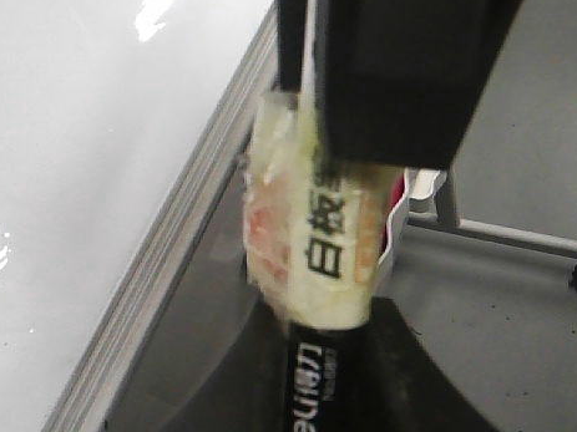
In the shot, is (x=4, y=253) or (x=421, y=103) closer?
(x=421, y=103)

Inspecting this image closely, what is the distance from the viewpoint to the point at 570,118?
113.1 centimetres

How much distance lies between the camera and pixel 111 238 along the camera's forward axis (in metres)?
0.238

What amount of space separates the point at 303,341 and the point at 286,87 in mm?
44

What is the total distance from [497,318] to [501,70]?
52.8 cm

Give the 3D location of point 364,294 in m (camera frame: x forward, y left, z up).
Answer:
(0.100, -0.012, -0.013)

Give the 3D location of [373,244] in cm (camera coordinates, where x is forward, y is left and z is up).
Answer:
(9.9, -1.4, -0.5)

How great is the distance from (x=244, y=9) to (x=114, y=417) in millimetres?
177

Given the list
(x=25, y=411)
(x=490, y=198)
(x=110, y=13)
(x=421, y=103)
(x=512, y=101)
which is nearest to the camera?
(x=421, y=103)

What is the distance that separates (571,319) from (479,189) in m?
0.271

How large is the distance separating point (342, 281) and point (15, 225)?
0.161 metres

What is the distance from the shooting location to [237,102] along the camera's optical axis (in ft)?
0.881

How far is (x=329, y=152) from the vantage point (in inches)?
3.33

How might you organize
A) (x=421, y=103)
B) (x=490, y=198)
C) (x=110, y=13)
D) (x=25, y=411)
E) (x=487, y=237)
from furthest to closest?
(x=490, y=198), (x=487, y=237), (x=110, y=13), (x=25, y=411), (x=421, y=103)

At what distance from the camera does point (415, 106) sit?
76 mm

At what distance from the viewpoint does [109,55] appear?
9.58 inches

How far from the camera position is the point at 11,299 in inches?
8.63

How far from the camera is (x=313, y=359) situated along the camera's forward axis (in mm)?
101

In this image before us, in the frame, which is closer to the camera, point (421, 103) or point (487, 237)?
point (421, 103)

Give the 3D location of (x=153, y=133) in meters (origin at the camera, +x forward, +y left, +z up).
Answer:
(0.250, 0.054, 0.033)

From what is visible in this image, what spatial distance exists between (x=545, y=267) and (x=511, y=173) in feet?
0.615

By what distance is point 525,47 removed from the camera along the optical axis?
124.1 centimetres
